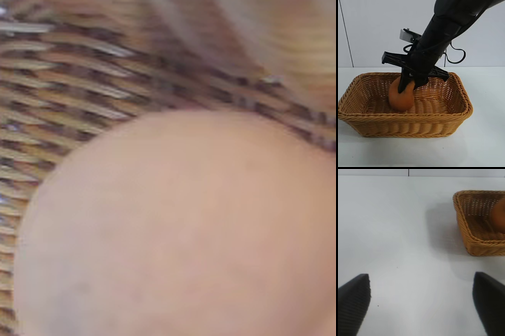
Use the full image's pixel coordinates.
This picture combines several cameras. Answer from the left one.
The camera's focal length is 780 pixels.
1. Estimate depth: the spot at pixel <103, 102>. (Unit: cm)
Looks like 20.5 centimeters.
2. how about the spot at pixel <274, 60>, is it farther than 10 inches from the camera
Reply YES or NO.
NO
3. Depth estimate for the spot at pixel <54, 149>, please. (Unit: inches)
Close to 8.3 inches.
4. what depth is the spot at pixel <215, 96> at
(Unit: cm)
The spot at pixel <215, 96> sits about 19.4 centimeters away.
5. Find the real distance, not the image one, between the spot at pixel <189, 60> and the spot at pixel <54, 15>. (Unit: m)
That's roughly 0.039 meters.
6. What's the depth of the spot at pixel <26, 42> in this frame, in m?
It's about 0.211 meters away.
